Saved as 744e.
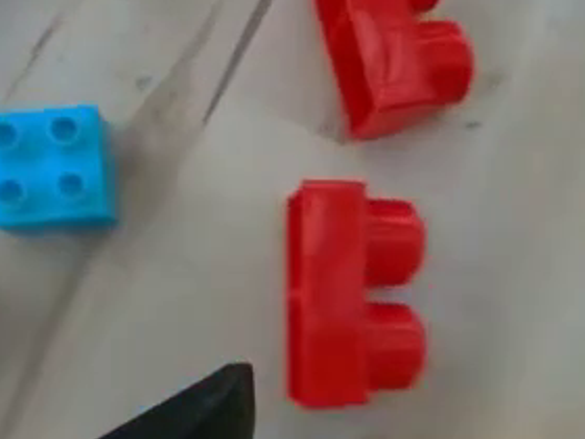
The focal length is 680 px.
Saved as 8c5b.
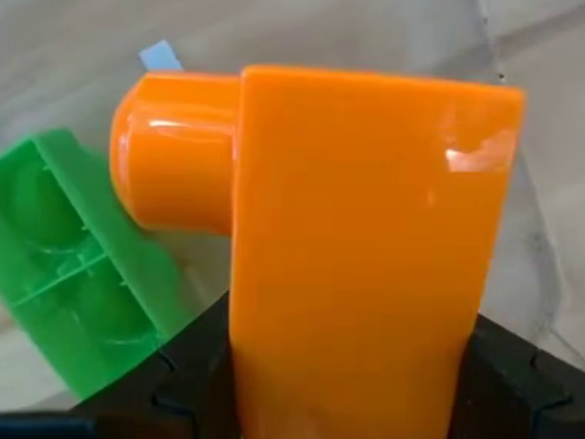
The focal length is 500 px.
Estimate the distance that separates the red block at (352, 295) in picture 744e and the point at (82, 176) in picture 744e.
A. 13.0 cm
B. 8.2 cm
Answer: B. 8.2 cm
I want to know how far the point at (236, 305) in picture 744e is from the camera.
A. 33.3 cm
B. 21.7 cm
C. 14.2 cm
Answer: B. 21.7 cm
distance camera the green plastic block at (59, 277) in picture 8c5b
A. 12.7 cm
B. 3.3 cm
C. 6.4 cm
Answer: A. 12.7 cm
